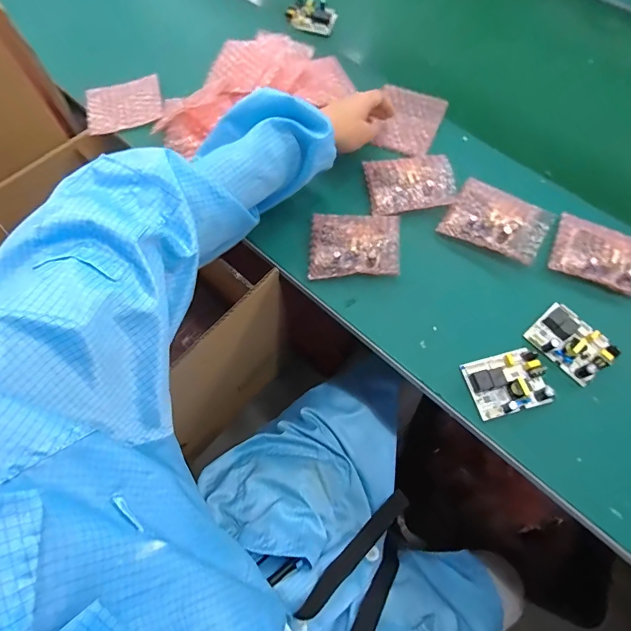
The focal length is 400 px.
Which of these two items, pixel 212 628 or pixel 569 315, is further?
pixel 569 315

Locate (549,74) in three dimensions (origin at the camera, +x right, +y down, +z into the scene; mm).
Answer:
(412, -425, 702)

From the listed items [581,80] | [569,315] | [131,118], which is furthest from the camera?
[581,80]

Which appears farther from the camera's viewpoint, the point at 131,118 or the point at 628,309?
the point at 131,118

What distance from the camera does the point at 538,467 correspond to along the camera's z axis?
409 millimetres

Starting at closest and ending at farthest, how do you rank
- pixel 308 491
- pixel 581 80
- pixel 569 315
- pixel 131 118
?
pixel 569 315 < pixel 308 491 < pixel 131 118 < pixel 581 80

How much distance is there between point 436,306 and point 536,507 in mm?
644

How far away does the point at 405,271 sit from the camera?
0.499 meters

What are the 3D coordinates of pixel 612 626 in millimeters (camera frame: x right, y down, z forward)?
(740, 774, 991)

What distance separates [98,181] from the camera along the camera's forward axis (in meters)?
0.354

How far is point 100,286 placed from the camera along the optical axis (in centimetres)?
29.6

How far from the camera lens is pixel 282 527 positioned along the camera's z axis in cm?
47.8

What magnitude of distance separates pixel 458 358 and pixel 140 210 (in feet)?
1.198

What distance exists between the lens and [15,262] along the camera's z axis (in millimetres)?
315

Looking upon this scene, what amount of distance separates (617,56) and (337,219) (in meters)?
0.591

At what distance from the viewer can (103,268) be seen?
1.019ft

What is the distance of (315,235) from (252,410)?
25.56 inches

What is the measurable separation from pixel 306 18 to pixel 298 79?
227 mm

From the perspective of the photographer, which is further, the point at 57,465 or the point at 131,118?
the point at 131,118

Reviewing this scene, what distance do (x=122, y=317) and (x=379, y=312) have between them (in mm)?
285

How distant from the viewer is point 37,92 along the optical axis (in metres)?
0.549

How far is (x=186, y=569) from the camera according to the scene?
26.0cm

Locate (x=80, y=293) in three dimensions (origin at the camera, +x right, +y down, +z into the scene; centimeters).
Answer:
(-17.0, -1.6, 28.7)
